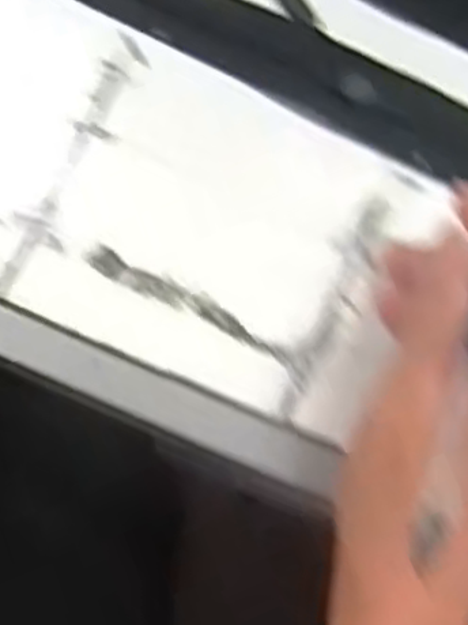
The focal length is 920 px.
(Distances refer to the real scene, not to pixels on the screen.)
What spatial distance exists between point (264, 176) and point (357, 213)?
38 mm

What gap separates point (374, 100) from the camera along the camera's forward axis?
35.6 cm

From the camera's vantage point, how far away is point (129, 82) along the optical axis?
1.163 feet

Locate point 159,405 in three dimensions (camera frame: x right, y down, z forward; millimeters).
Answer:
(-28, 34, 344)

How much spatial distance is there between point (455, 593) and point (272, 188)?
15.5 cm

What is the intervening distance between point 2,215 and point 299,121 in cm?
12.0

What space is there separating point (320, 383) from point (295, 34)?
0.445 ft

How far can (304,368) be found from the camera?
339 mm

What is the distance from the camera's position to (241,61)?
0.355 meters

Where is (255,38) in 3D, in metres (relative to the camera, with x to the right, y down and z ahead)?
(0.008, -0.108, 0.355)

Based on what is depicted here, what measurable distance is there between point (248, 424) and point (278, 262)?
0.061m

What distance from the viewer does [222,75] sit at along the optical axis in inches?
13.92

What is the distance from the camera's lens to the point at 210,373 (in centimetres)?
34.1

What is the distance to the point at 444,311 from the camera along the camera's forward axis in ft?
0.947

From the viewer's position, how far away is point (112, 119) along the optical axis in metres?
0.349

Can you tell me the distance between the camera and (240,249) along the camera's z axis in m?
0.348

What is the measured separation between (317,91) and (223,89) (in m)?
0.037

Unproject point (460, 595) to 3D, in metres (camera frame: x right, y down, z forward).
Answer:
(0.067, 0.084, 0.286)
